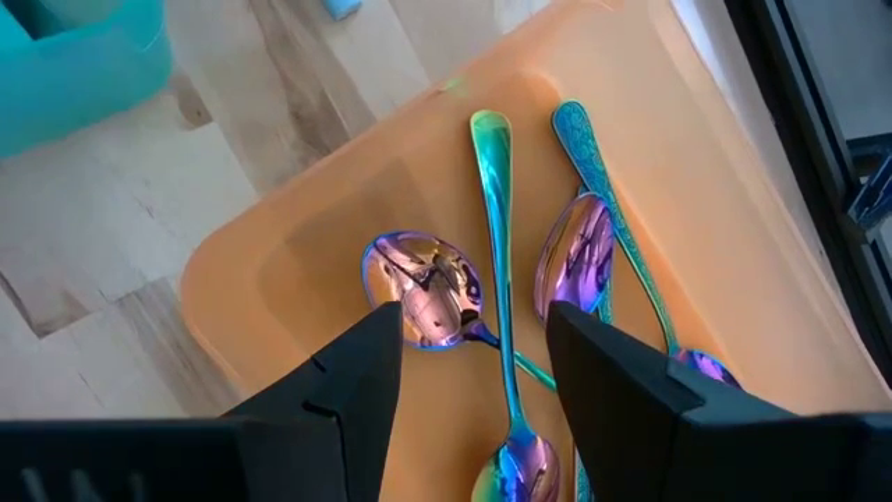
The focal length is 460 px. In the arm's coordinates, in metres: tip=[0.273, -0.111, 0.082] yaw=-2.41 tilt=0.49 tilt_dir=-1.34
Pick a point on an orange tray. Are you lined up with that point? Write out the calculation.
Orange tray: pixel (280, 237)
Spot straight below the gripper: (432, 310)
Offset right in the image ≈ -0.056 m
Offset up in the image ≈ 0.027 m
Image right, in the arm's axes = (cos(yaw), sin(yaw)) = (cos(-2.41), sin(-2.41)) = (-0.744, -0.668)
Image up, in the arm's axes = (-sin(yaw), cos(yaw)) = (0.668, -0.744)
Move = offset right * image right + offset up * image up = -0.056 * (-0.744, -0.668) + 0.027 * (0.668, -0.744) = (0.060, 0.017) m
Target = tip + move = (0.273, -0.111) + (0.060, 0.017) = (0.333, -0.094) m
Distance to move = sqrt(0.060^2 + 0.017^2) = 0.062 m
Lined up (within 0.02 m)? 0.062 >= 0.02, so no
